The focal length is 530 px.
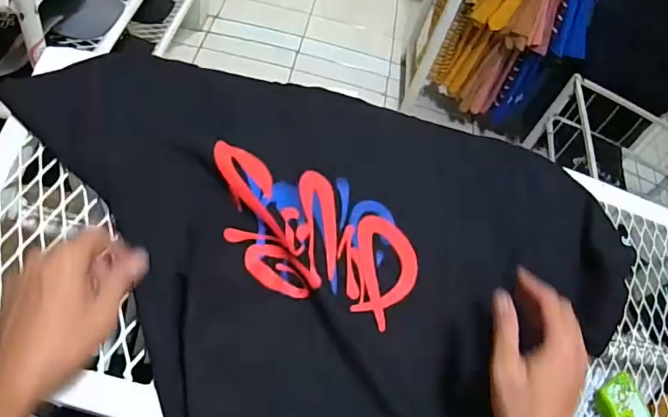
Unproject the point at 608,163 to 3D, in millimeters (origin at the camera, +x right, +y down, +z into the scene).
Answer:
(912, -166, 1580)

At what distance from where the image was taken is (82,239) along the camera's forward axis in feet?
1.157

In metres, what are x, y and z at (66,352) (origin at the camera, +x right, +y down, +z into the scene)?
(-0.179, 0.096, 0.315)

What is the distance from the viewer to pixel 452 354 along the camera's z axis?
47.8 centimetres

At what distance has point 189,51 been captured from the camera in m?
1.996

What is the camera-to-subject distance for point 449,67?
1.864 m

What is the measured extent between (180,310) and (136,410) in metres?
0.093

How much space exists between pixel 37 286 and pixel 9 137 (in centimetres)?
26.2

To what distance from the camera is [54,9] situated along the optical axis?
841 mm

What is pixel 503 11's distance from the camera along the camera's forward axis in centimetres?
151.4

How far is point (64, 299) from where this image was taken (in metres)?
0.321

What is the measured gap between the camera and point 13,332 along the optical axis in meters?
0.302

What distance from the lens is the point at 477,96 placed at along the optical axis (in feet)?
6.272

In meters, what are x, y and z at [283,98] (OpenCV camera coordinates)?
(-0.056, -0.127, 0.601)
